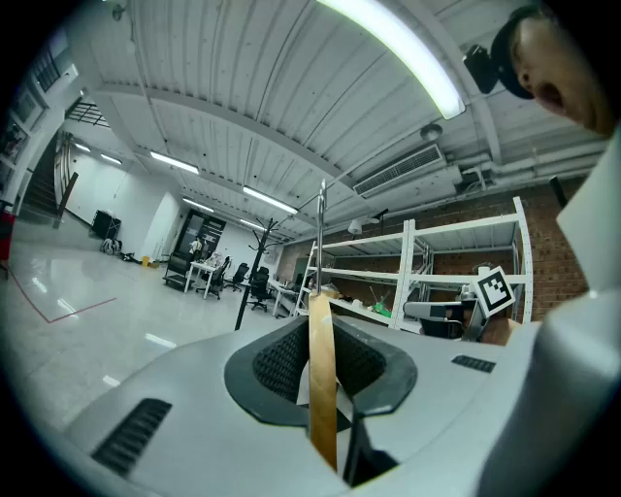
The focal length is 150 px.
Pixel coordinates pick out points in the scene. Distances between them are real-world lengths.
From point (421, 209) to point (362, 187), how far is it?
93.1 cm

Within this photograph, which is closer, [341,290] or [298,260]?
[341,290]

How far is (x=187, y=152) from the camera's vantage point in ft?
7.34

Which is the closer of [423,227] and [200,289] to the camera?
[423,227]

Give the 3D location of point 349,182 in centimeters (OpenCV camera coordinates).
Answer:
(59.3, -104.2, 217.5)

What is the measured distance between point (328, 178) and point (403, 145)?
1.10 meters

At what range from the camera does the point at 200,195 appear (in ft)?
14.32

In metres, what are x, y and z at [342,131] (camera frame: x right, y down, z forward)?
(0.355, -1.394, 1.471)

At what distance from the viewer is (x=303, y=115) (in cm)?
136.9

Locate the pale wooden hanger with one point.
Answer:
(322, 389)

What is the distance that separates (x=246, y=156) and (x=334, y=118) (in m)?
1.71

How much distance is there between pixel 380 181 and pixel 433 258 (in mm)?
1186

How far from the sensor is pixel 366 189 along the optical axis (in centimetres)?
197.0

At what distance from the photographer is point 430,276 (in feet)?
3.44

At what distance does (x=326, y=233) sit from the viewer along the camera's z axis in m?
3.99

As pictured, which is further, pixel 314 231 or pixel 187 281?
pixel 314 231

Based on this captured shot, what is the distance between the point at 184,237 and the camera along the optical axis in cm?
496.6

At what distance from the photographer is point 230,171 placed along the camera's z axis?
277.0 cm
